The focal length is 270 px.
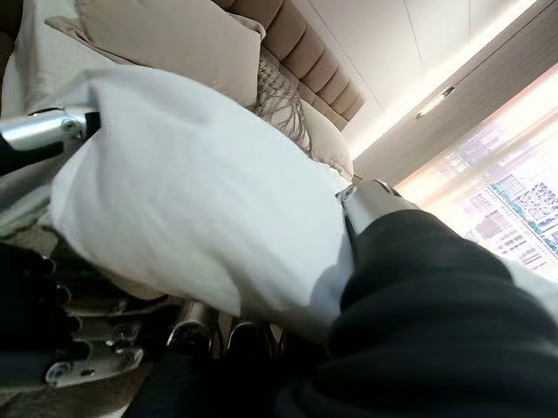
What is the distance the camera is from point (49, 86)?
18.88 inches

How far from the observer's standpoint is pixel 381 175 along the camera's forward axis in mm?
2929

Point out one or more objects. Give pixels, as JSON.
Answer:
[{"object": "cloth", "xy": [192, 200]}, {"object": "padded headboard", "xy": [289, 51]}]

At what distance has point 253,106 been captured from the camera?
1.107 meters
